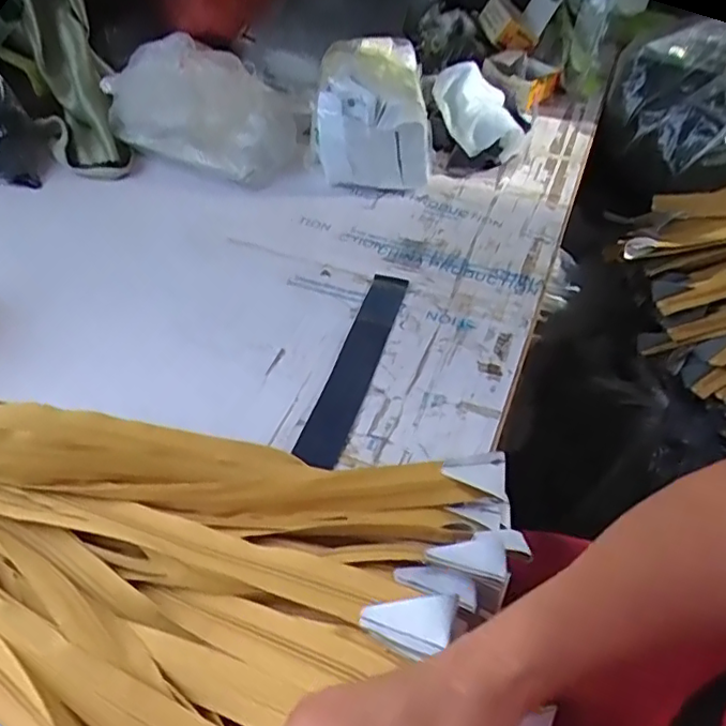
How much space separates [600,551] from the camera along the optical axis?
32.7 cm

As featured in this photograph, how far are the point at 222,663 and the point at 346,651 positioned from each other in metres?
0.078

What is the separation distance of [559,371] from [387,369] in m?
0.434

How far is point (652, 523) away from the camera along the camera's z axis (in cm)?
33.4

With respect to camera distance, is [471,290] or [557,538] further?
[471,290]

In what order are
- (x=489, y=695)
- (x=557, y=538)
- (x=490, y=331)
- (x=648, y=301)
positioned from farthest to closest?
(x=648, y=301) → (x=490, y=331) → (x=557, y=538) → (x=489, y=695)

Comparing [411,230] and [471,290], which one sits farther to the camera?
[411,230]

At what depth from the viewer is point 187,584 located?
411 millimetres

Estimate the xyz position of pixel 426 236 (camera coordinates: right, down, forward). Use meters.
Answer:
(0.073, -0.146, 0.729)

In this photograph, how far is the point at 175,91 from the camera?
29.27 inches

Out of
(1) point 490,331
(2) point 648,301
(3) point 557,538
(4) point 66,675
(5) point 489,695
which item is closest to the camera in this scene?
(5) point 489,695

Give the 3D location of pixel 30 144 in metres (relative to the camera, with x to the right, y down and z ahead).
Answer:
(-0.420, -0.276, 0.799)

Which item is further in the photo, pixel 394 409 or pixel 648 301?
pixel 648 301

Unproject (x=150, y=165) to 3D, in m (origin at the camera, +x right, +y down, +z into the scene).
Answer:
(-0.270, -0.251, 0.804)

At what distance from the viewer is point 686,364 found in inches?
29.48

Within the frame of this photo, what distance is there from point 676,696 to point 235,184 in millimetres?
657

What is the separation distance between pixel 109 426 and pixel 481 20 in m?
0.871

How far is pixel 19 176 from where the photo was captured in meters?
0.774

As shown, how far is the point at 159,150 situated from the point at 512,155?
446 mm

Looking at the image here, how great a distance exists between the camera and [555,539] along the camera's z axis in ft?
1.739

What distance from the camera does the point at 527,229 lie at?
73.1 cm

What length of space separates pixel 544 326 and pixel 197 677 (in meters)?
0.683

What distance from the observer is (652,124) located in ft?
2.888
